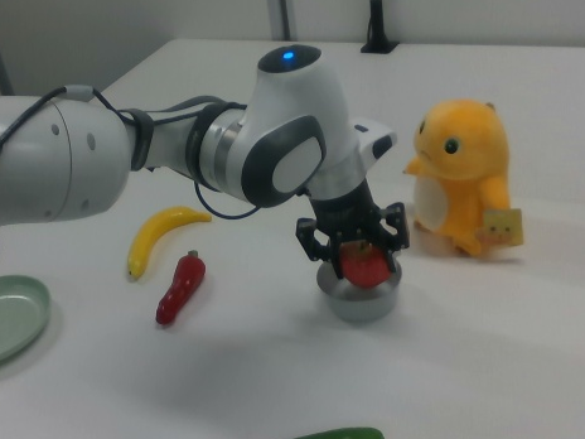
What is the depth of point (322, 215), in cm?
93.4
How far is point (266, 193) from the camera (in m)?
0.801
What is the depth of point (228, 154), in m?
0.801
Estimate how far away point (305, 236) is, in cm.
99.2
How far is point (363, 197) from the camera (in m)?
0.920
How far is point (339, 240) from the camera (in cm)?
97.8
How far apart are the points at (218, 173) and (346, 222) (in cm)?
19.8
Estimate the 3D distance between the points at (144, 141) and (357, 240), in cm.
32.6
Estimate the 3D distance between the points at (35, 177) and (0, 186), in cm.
2.9
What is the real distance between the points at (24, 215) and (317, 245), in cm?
49.4
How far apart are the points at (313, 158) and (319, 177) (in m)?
0.066
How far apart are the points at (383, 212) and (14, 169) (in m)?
0.511
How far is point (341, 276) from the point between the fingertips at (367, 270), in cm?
3.7
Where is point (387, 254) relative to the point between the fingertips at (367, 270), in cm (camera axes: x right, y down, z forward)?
1.7, -2.5, -4.5
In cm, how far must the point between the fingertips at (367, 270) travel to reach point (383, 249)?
6.1
